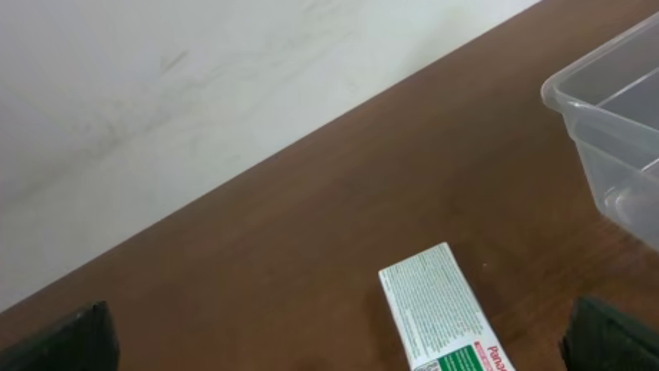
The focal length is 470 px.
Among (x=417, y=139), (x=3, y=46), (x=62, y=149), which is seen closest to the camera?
(x=417, y=139)

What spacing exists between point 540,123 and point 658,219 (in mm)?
182

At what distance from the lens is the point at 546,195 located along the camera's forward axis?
1.121ft

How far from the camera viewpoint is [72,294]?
59.7 cm

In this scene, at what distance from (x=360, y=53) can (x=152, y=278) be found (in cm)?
37.1

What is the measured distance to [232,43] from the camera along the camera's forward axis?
567mm

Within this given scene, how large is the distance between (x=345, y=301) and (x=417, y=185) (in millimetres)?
132

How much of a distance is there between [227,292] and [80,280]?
285mm

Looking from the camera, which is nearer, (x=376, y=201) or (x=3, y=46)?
(x=376, y=201)

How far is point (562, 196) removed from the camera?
0.333 m

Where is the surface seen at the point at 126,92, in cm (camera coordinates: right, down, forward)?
(-24.6, -11.4, 56.7)

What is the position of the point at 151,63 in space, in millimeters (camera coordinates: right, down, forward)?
(-214, -147, 559)

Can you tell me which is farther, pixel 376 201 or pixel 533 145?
pixel 376 201

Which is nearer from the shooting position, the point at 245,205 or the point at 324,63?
the point at 245,205

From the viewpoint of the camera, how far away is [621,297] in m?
0.256

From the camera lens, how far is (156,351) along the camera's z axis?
42.1 cm

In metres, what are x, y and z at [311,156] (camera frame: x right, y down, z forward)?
(-0.022, -0.036, 0.577)

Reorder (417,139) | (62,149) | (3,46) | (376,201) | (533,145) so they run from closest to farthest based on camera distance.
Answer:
(533,145), (376,201), (417,139), (3,46), (62,149)

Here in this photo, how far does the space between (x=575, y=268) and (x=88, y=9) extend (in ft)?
1.795

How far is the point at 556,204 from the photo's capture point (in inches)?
12.98

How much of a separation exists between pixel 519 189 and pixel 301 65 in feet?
1.108

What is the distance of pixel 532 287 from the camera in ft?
0.947

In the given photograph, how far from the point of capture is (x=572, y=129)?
0.266 metres
